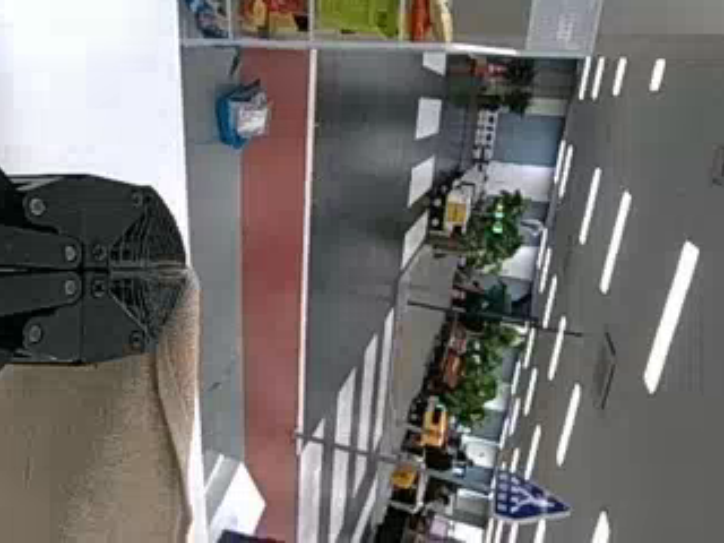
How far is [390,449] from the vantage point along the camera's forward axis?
28.085 feet

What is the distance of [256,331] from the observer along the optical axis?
292.6 cm

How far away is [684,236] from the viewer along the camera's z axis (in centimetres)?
400.5

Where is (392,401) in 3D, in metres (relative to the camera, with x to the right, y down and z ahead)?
(0.490, 2.120, 8.016)

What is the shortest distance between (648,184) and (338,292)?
3.586 metres

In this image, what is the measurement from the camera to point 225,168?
2.303m

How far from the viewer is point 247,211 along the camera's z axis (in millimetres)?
2594

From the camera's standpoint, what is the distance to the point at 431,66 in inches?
268.99

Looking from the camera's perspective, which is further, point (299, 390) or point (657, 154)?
point (657, 154)

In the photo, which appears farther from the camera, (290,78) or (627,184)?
(627,184)

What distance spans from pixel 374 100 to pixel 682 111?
284.8cm

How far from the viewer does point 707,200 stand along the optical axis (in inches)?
145.47

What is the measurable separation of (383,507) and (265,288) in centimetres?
728.2

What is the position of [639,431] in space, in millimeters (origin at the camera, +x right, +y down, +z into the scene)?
(2398, 1383, 4287)

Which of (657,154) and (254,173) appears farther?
(657,154)

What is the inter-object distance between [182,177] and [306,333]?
310.2 cm

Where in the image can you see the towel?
(73, 451)

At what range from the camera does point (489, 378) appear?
1182.1 centimetres
